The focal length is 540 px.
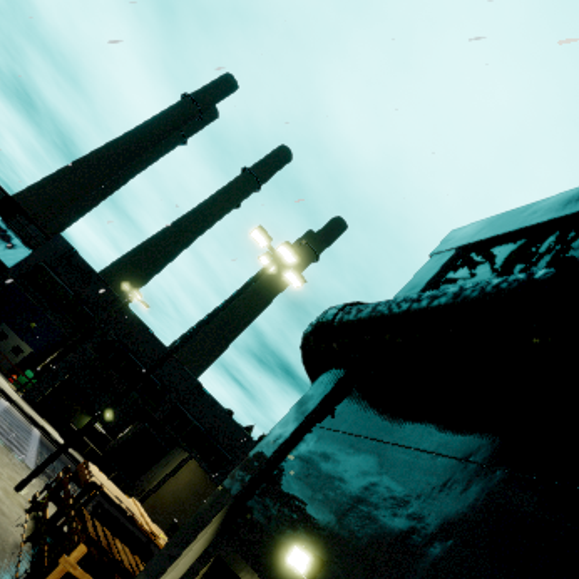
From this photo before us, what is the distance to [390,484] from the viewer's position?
6496 mm

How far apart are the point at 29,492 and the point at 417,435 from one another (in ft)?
42.3

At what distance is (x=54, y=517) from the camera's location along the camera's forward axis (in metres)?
12.0

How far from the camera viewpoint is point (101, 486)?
41.2 feet

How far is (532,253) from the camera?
895 centimetres

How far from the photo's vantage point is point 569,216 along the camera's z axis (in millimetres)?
8712

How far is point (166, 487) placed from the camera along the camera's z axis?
67.5 feet

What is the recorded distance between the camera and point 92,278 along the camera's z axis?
1853 inches

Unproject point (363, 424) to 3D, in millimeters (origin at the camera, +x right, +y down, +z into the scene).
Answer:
(1219, 2121, 8276)

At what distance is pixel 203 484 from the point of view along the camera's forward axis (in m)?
21.1

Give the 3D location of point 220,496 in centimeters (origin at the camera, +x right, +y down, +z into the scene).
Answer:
(-112, 356, 936)

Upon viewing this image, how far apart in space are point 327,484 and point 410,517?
2.02 m

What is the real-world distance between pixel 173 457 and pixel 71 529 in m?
13.0

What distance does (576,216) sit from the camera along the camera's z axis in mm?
8617

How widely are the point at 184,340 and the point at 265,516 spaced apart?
357 inches

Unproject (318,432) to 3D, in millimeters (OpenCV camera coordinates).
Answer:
(568, 2477, 9191)
